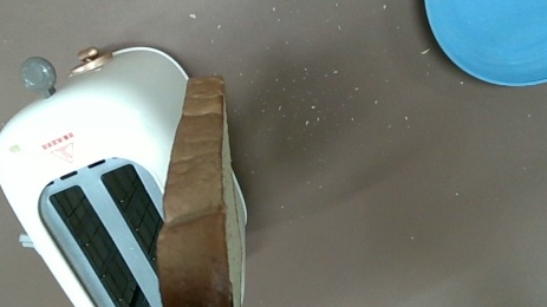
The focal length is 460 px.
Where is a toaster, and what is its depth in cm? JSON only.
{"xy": [82, 156], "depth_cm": 30.6}
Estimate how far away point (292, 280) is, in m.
0.530
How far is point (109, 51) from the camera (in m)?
0.447
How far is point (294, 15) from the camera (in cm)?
43.5
